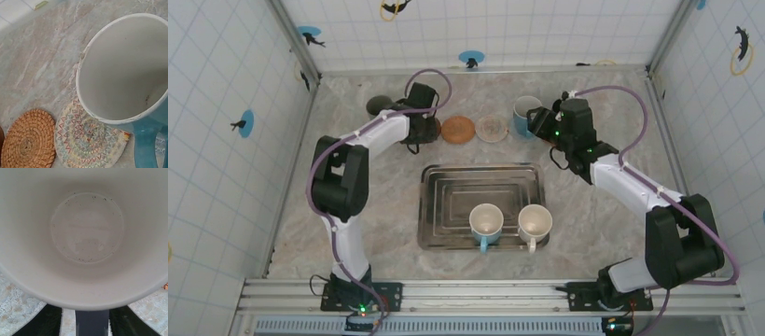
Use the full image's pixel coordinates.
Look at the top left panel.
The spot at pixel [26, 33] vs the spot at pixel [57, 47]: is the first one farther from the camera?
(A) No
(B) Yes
(B)
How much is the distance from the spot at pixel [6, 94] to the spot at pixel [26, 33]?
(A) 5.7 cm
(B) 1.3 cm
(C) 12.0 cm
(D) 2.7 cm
(C)
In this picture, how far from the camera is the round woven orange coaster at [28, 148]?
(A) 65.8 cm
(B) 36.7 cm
(B)
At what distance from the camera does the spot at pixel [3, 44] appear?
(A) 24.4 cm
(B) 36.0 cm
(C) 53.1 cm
(C)
